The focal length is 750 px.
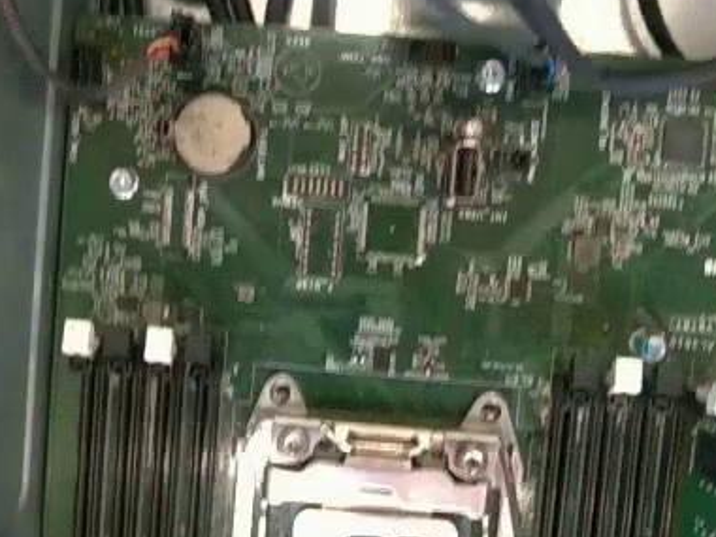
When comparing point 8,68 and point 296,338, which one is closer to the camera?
point 8,68

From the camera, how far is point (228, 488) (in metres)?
0.20

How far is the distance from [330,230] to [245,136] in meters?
0.03

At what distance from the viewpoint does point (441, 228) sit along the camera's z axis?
0.650ft

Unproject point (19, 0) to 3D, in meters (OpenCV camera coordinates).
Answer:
(-0.079, -0.062, 0.173)

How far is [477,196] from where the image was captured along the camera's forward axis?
19.7 cm

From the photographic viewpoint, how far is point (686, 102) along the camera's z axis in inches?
7.74

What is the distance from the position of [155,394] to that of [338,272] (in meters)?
0.06

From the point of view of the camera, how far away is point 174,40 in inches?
7.00

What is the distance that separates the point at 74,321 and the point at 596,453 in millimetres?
143

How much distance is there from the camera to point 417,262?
0.649ft

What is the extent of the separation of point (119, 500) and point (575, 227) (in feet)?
0.47

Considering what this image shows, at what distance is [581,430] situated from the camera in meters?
0.20

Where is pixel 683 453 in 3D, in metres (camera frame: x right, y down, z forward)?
(0.083, 0.047, 0.192)

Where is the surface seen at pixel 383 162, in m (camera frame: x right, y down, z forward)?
(0.007, -0.028, 0.198)

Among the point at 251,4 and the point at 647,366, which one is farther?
the point at 251,4

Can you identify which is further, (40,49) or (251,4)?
(251,4)

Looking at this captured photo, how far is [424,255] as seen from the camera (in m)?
0.20

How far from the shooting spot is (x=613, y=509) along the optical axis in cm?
19.6

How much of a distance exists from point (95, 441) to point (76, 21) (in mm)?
112

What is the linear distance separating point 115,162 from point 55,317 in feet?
0.15
